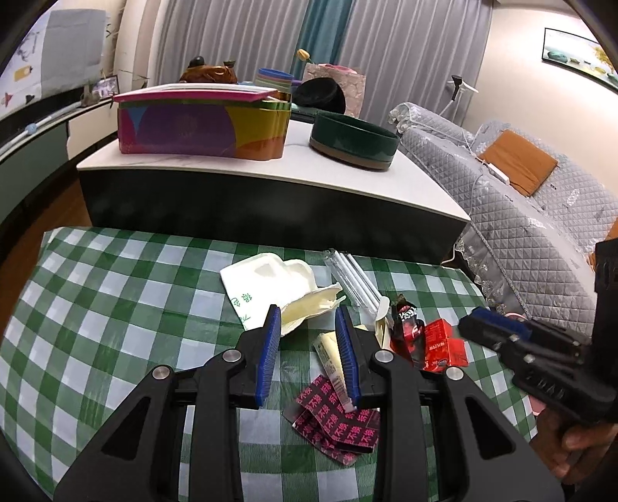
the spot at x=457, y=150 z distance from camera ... 1.224 meters.
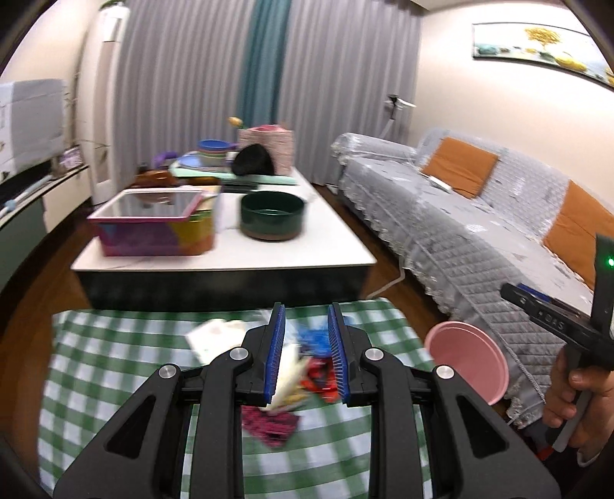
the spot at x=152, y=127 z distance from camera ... 1.562 meters.
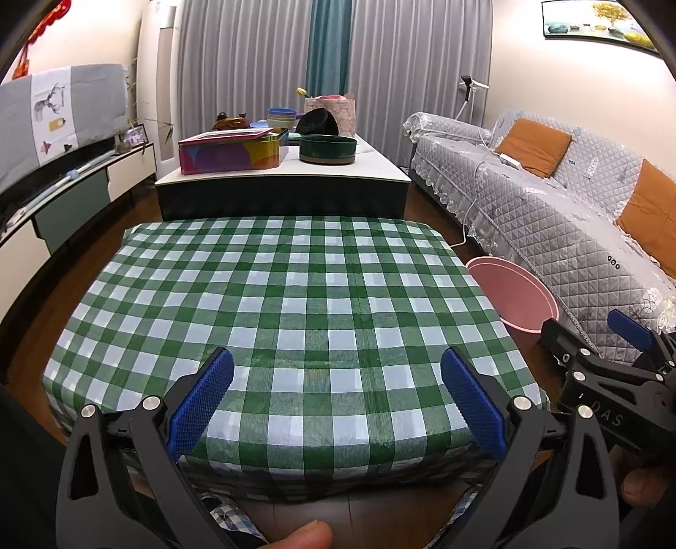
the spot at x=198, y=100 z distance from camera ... 1.706 meters.
